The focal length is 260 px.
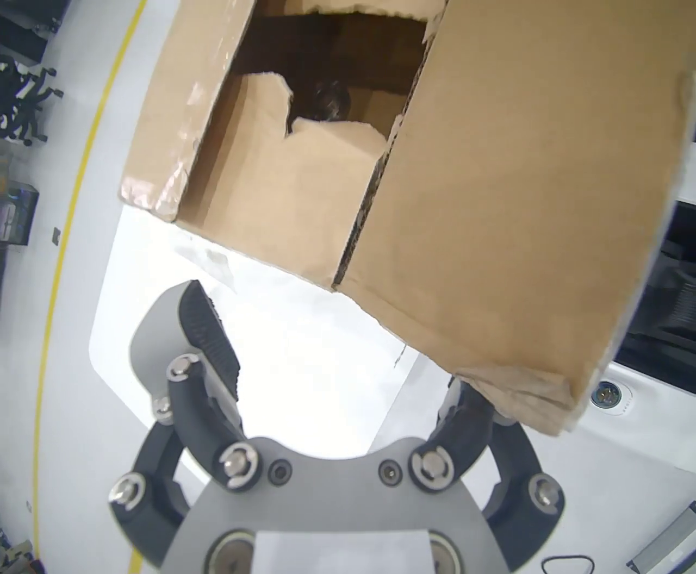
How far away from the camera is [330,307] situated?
337 millimetres

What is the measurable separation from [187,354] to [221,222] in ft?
0.481

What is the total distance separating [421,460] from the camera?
0.197ft

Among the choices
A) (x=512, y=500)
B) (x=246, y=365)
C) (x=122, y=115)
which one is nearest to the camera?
(x=512, y=500)

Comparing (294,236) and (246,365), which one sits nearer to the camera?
(294,236)

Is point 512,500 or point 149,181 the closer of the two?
point 512,500

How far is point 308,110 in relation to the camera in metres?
0.330

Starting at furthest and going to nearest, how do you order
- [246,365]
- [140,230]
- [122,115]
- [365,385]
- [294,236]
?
[122,115] > [140,230] > [246,365] > [365,385] > [294,236]

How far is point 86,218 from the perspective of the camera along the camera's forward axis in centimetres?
156.6

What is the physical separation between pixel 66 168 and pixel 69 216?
0.367m

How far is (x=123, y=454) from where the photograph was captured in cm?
144.6

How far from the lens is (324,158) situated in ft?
0.540

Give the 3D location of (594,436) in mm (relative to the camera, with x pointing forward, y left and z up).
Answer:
(450, -484, -280)

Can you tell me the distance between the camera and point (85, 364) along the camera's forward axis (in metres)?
1.578

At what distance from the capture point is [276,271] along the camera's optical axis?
366 millimetres

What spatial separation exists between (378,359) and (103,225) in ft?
6.409

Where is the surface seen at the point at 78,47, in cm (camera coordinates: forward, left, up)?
(171.0, 203.1, 188.2)

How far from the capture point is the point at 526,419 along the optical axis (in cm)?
8.1

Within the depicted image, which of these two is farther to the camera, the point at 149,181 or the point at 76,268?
the point at 76,268

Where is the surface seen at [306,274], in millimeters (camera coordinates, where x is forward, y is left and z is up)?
(177, 22, 10)

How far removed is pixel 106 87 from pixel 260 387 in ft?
7.616

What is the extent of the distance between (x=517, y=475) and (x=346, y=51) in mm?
428

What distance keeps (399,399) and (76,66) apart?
306.9cm
